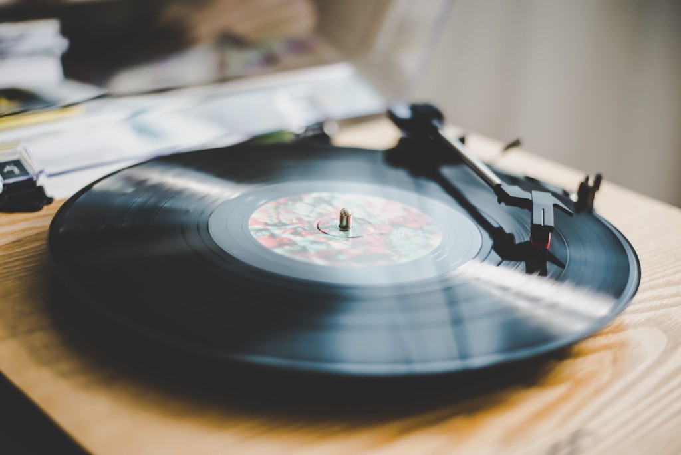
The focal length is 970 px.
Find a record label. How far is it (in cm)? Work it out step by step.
Location: (349, 246)
Opposite edges: (249, 224), (442, 236)
Size in pixels = √((442 - 249)² + (236 - 224)²) = 193 px
True size ≈ 10.6 cm
Depth = focal length · true size / size in pixels = 970 · 10.6 / 193 = 53.3 cm
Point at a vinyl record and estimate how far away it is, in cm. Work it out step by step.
Location: (322, 275)
Opposite edges: (52, 238), (636, 287)
Size in pixels = √((636 - 52)² + (287 - 238)²) = 586 px
True size ≈ 28.3 cm
Depth = focal length · true size / size in pixels = 970 · 28.3 / 586 = 46.8 cm
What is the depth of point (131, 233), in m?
0.481
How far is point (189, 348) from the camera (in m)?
0.391
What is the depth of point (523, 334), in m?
0.416
